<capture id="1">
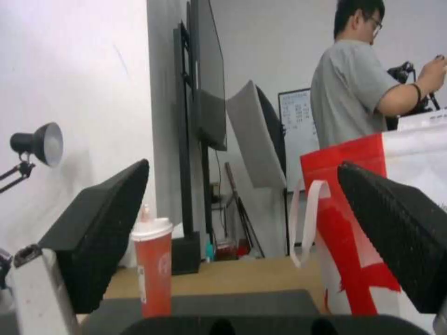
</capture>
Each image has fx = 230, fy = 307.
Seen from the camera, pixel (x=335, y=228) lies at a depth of 37.2 cm.
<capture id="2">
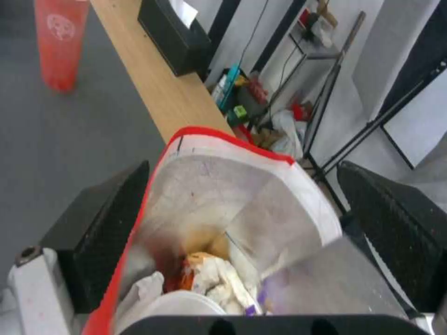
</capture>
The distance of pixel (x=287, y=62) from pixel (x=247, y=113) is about 67.6 cm.
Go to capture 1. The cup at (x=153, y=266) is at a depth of 46.8 cm.
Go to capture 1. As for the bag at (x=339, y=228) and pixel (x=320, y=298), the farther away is pixel (x=320, y=298).
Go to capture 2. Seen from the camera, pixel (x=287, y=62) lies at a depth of 168.0 cm.
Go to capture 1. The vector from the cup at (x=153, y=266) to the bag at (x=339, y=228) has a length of 35.9 cm.
